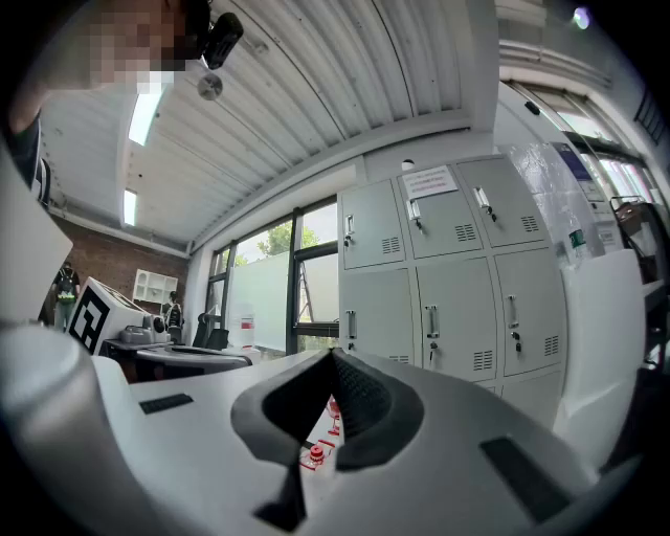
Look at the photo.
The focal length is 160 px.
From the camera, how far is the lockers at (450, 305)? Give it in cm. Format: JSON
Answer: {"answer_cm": 45.4}
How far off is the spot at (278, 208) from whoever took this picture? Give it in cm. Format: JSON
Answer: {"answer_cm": 199.8}
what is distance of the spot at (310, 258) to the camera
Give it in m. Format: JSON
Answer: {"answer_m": 1.756}
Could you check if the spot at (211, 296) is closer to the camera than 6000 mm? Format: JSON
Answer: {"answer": true}
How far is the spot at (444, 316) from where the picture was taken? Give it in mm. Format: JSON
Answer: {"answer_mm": 455}
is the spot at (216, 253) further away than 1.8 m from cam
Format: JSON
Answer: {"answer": true}
